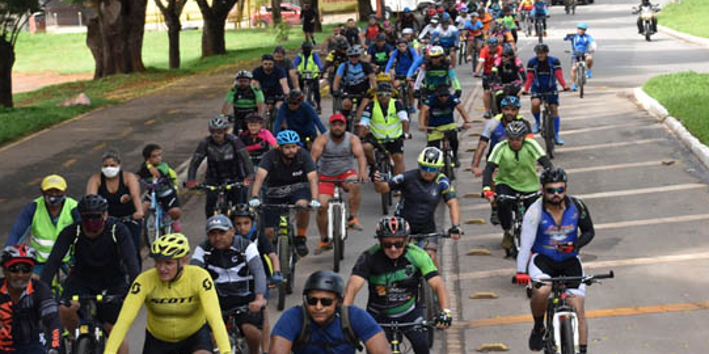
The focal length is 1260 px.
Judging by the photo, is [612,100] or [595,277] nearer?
[595,277]

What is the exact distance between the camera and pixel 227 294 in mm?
10700

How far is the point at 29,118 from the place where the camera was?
105 ft

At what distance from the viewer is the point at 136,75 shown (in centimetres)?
4384

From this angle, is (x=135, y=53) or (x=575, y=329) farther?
(x=135, y=53)

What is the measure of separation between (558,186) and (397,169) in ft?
28.4

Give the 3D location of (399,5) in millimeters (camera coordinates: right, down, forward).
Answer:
(2424, -9302, 68539)

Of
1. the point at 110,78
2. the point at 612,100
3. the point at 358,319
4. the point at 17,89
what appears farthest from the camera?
the point at 17,89

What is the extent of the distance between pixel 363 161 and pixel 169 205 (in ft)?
8.97

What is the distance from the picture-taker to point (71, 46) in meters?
73.4

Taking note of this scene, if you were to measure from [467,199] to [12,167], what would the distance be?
10.1 meters

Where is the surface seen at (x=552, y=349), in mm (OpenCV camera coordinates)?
(1672, 1456, 10618)

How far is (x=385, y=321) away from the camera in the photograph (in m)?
10.1

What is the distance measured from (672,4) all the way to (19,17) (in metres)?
36.0

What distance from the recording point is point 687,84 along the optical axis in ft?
103

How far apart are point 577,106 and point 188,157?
1015 centimetres

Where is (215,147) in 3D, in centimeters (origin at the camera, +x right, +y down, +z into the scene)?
(-176, -37, 1602)

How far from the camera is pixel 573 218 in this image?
1097 cm

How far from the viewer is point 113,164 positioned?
13573 millimetres

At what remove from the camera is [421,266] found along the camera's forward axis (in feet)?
32.7

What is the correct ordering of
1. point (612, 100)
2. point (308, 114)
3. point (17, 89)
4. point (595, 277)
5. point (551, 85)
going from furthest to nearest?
point (17, 89) > point (612, 100) > point (551, 85) > point (308, 114) > point (595, 277)

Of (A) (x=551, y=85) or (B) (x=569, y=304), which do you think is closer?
(B) (x=569, y=304)

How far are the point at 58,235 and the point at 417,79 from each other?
42.5 ft
